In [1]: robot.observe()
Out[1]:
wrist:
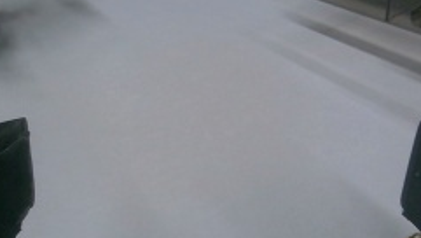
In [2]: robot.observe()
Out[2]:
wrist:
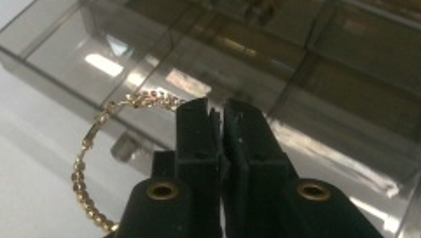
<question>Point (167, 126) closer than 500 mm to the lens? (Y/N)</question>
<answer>Y.</answer>
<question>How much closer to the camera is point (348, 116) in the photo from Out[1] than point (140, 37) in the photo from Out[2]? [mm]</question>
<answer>65</answer>
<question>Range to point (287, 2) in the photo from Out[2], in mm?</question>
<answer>167</answer>
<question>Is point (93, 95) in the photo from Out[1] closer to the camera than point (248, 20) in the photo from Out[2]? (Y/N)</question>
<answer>N.</answer>
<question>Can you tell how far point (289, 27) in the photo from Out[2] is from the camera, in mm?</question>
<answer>176</answer>
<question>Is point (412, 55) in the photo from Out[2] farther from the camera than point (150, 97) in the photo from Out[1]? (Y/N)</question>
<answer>N.</answer>
